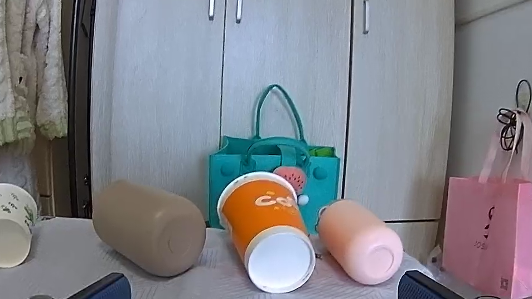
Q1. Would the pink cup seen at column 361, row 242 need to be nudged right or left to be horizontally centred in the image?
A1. Left.

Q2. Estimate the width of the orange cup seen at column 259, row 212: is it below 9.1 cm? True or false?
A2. True.

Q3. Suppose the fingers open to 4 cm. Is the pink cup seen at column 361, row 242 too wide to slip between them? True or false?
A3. True.

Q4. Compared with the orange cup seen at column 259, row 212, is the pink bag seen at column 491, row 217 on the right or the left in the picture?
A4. Right.

